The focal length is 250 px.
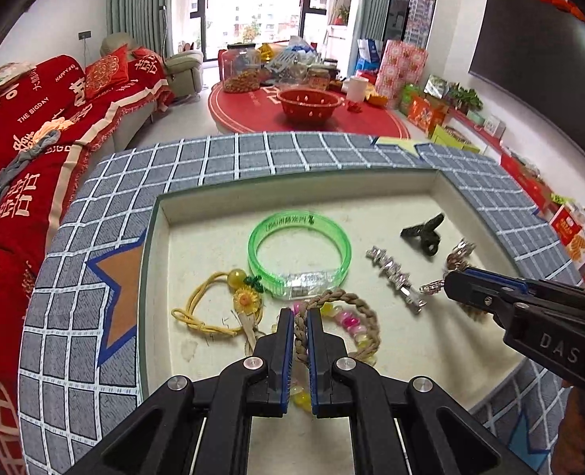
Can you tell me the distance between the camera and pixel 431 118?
1693 mm

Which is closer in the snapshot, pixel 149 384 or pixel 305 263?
pixel 149 384

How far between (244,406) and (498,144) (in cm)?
214.7

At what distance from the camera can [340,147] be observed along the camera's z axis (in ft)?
1.031

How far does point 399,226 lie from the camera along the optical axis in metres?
0.213

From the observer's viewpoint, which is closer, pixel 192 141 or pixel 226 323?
pixel 226 323

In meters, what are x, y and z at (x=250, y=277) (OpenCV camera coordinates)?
(-0.027, 0.025, 0.153)

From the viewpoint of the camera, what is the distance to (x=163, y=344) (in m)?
0.127

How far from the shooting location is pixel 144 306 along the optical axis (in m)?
0.121

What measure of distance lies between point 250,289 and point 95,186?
0.274 meters

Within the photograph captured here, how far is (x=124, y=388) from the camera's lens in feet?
0.360

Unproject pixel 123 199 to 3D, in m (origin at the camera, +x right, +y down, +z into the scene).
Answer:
(-0.190, -0.046, 0.228)

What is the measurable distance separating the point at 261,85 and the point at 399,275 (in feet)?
3.419

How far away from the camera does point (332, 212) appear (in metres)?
0.218

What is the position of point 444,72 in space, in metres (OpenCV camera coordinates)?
(1.555, -1.778, 1.764)

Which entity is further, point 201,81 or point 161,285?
point 201,81

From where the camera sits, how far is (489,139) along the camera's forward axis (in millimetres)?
1323

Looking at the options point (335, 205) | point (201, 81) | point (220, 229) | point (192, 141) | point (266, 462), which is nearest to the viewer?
point (266, 462)

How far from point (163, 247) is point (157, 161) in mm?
169

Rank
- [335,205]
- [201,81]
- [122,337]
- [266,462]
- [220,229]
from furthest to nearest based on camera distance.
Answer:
[201,81] → [335,205] → [220,229] → [122,337] → [266,462]

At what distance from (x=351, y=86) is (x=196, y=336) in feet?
3.198

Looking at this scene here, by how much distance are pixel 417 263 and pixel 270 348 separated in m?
0.152

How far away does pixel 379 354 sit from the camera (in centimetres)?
13.6
